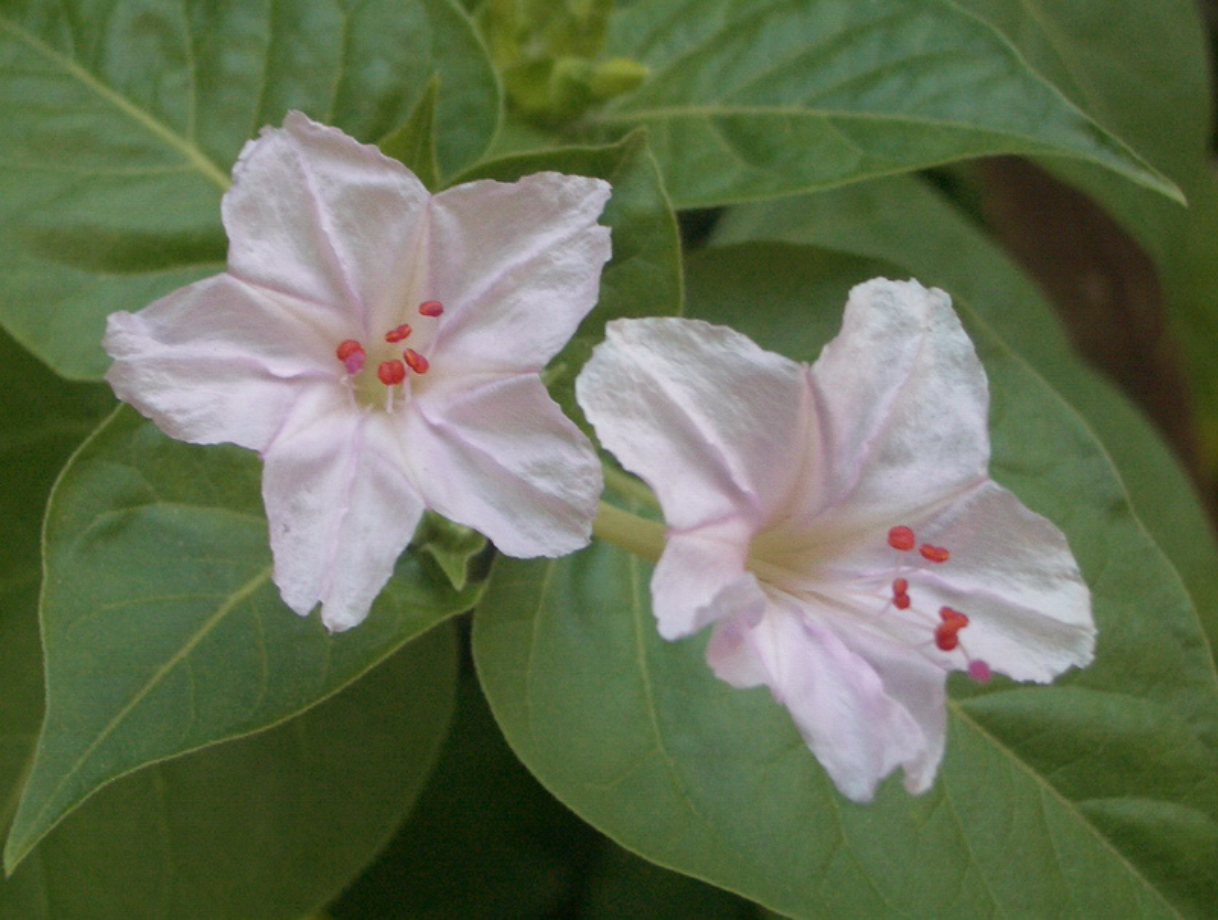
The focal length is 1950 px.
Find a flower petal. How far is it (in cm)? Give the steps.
Position in the image: (899, 407)
Endpoints: (883, 529), (914, 282)
Apparent size = √((914 − 883)² + (529 − 282)²) = 249 px
Physical size ≈ 1.2 cm
Depth = focal length × physical size / apparent size = 1950 × 1.2 / 249 = 9.4 cm
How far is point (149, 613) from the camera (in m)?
0.10
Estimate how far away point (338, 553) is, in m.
0.09
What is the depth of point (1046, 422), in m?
0.12
